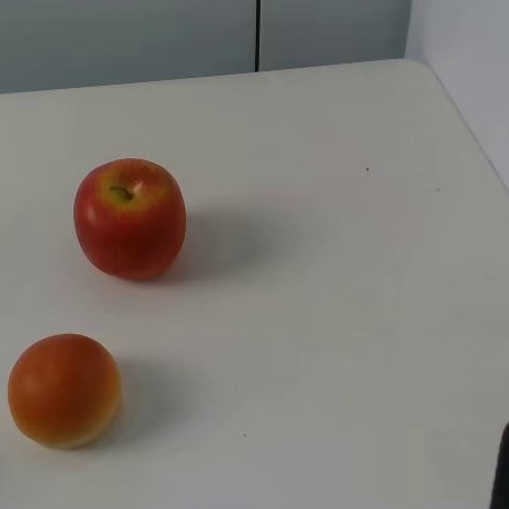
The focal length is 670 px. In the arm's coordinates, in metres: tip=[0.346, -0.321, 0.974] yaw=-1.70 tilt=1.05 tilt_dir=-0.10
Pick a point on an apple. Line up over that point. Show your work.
Apple: pixel (129, 217)
Going straight down, the gripper lands: below the picture
Error right in the picture ~ -0.066 m
Error up in the picture ~ 0.254 m
Picture right, in the arm's axes = (cos(yaw), sin(yaw)) = (cos(-1.70), sin(-1.70)) = (-0.129, -0.992)
Picture up, in the arm's axes = (-sin(yaw), cos(yaw)) = (0.992, -0.129)
Move = error right * picture right + error up * picture up = -0.066 * (-0.129, -0.992) + 0.254 * (0.992, -0.129) = (0.260, 0.033) m
Goal = tip + move = (0.346, -0.321) + (0.260, 0.033) = (0.606, -0.288) m
Length of the move = sqrt(0.260**2 + 0.033**2) = 0.262 m
Lined up already (within 0.02 m)? 0.262 >= 0.02, so no
